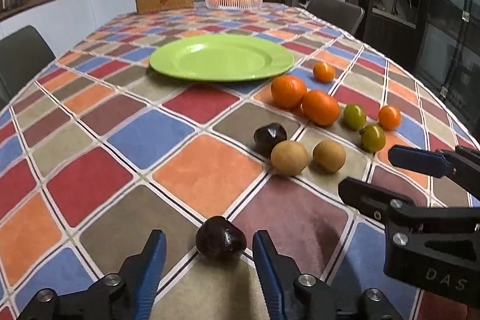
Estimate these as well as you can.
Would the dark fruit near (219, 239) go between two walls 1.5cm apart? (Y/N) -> N
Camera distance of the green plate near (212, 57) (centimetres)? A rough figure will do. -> about 35cm
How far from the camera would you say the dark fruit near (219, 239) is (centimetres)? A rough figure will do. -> about 13cm
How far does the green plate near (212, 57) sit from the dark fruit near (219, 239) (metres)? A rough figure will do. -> about 0.32m
